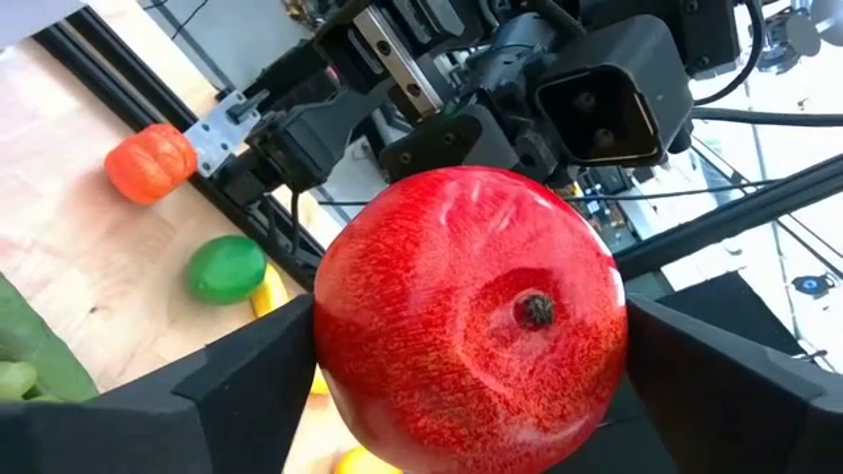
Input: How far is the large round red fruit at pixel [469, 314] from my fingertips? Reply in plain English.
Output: From the end effector fingertips to the large round red fruit at pixel [469, 314] it is 0.030 metres.
